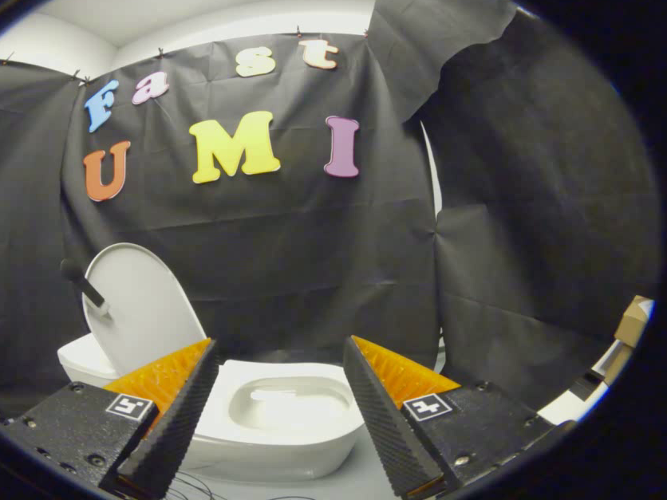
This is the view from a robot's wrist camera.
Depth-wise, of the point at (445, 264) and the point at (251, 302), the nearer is the point at (445, 264).
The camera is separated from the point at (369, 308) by 1.20 m.
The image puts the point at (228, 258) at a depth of 1.07 m.
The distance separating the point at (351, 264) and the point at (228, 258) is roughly 0.55 m.
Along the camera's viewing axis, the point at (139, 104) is 0.83 m out.
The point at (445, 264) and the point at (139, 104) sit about 1.71 m from each other.
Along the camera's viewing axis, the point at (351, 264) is 1.17 m out.
